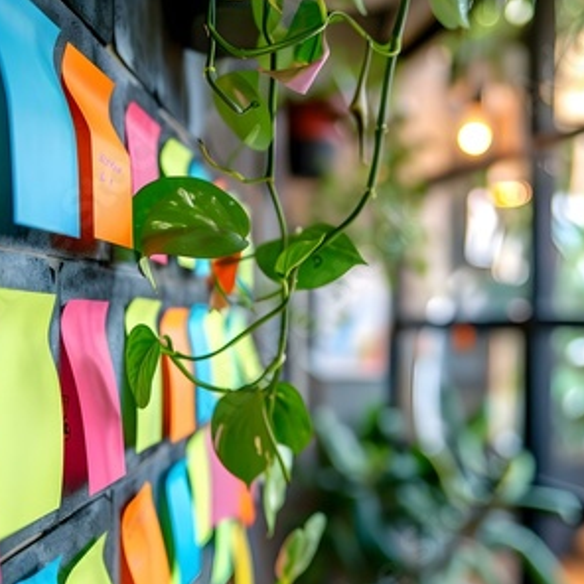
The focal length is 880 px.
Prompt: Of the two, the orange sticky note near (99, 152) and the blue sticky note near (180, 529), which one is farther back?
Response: The blue sticky note.

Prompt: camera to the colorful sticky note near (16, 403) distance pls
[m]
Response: 0.292 m.

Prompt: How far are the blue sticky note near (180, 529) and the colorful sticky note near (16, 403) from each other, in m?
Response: 0.179 m.

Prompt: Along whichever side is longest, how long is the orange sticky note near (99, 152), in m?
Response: 0.080 m.

